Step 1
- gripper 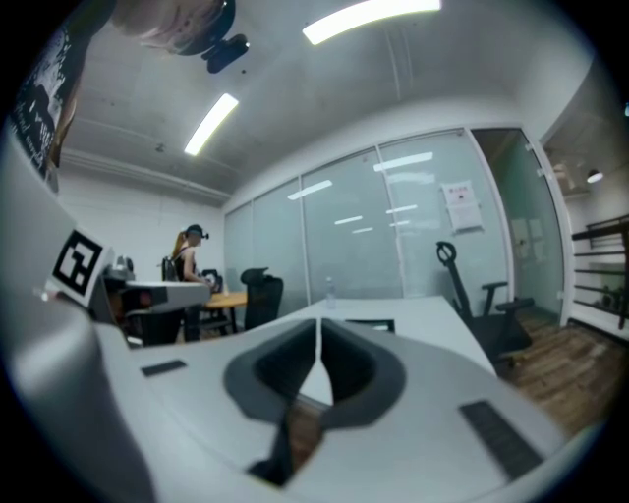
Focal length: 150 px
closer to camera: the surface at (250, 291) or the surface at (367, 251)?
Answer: The surface at (250, 291) is closer.
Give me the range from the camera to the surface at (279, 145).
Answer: The surface at (279, 145) sits about 7.6 feet away.
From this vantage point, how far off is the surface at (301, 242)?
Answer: It's roughly 6.2 feet from the lens.
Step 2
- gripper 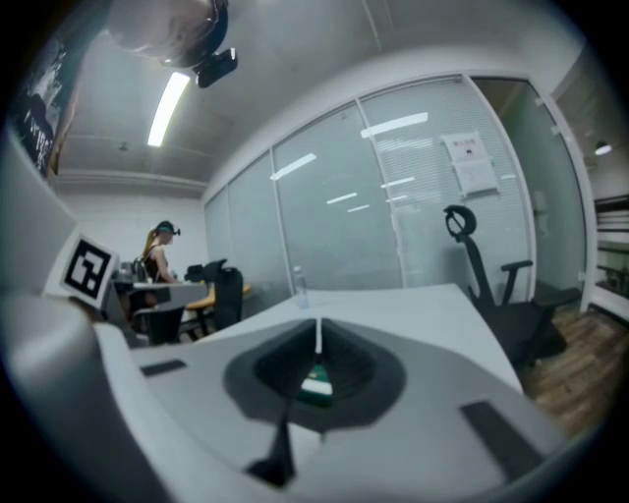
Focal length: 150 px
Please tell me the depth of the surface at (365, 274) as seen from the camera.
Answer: It's about 3.7 feet away.
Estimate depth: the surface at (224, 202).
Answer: The depth is 7.2 feet.
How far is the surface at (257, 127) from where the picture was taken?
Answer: Roughly 5.6 feet from the viewpoint.
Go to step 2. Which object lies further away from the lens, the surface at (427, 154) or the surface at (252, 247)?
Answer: The surface at (252, 247) is farther.
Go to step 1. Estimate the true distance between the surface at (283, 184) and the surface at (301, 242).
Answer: Best guess: 3.3 feet.
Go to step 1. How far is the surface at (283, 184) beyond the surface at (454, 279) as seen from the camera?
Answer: 4.8 feet.
